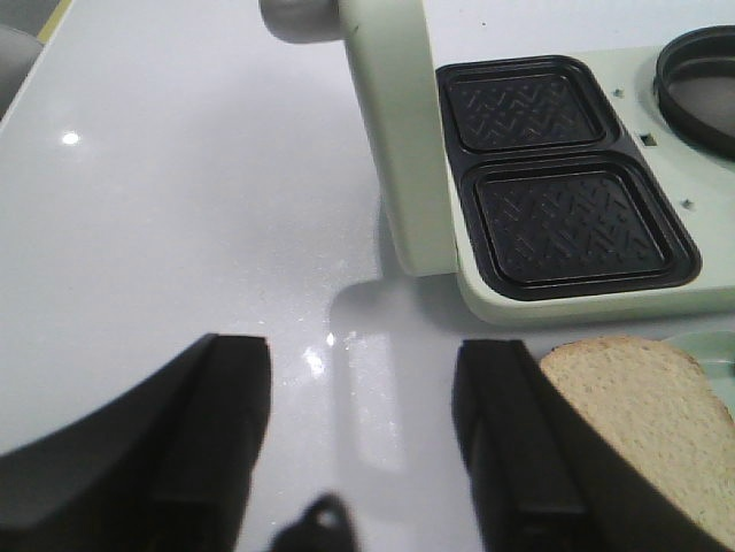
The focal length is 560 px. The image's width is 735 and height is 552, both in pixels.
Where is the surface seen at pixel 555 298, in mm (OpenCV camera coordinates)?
(113, 29, 343)

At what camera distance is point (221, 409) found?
0.095 m

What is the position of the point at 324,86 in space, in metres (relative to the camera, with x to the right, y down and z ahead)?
(-0.046, -0.171, 0.592)

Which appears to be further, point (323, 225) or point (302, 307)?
point (323, 225)

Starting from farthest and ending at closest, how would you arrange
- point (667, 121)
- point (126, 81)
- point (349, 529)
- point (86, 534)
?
point (126, 81)
point (667, 121)
point (349, 529)
point (86, 534)

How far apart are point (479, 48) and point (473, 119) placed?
0.202 m

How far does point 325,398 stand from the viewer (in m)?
0.369

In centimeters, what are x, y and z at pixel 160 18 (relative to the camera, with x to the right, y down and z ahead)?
(-25.4, -28.2, 69.2)

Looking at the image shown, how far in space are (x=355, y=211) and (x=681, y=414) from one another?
0.900ft

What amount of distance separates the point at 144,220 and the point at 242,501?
0.428 m

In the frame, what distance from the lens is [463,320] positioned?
1.319 ft

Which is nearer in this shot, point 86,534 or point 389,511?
point 86,534

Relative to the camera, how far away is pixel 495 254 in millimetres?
365

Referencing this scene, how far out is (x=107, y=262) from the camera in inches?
17.69

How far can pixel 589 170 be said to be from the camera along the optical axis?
0.413m

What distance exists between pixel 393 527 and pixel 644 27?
59.0 cm

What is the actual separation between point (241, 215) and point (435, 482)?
0.867 feet

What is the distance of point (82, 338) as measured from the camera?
1.328ft

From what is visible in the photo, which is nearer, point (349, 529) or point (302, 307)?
point (349, 529)

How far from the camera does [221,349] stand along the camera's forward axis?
0.371 feet

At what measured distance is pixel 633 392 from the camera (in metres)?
0.322

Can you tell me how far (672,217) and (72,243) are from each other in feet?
1.480

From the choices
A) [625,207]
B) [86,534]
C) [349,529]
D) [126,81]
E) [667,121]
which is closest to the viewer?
[86,534]
